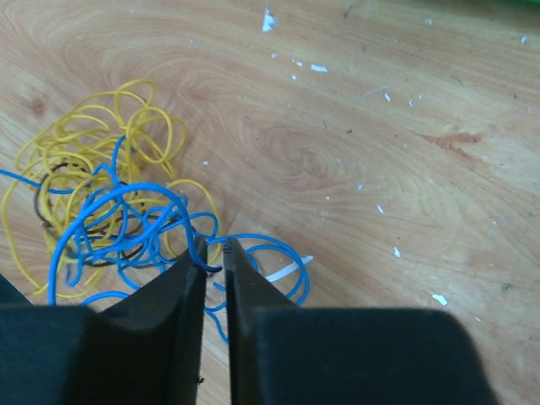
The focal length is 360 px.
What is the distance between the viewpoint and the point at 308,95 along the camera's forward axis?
0.193m

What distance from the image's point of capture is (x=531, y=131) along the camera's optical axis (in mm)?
166

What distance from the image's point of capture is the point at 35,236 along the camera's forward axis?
232 millimetres

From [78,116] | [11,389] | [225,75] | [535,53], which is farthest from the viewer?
[78,116]

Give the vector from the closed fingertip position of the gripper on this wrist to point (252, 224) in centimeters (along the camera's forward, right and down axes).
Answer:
(4.6, 1.2, -0.7)

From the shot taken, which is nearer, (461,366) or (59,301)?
(461,366)

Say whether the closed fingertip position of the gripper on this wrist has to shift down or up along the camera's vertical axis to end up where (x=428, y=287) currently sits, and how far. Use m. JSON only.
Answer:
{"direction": "down", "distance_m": 0.019}

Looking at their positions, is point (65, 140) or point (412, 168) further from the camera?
point (65, 140)

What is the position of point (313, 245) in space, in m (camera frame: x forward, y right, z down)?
(0.184, 0.021, 0.022)

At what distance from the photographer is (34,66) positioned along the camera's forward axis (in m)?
0.248

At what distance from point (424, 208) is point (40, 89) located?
0.855 ft

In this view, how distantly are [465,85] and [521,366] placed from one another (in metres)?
0.122

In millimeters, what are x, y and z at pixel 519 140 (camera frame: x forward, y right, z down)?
(167, 107, -27)

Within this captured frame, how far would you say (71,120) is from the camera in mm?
232

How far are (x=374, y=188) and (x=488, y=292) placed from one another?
0.064 m

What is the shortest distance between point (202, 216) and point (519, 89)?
16.1cm

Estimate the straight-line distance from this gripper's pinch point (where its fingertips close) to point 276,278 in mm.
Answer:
51

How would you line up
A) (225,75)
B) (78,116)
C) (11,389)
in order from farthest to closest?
(78,116)
(225,75)
(11,389)

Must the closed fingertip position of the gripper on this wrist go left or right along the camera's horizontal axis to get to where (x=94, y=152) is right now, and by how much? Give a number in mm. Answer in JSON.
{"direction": "left", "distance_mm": 85}

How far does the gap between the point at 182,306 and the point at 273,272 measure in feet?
0.352

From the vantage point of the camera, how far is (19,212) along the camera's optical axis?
0.781 feet

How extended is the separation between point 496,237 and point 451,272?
2.4 centimetres

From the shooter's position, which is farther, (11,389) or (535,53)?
(535,53)

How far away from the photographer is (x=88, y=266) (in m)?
0.217

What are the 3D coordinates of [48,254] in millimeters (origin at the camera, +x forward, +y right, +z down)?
(228, -148, 35)

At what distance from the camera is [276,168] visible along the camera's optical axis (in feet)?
0.634

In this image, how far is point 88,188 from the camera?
185 millimetres
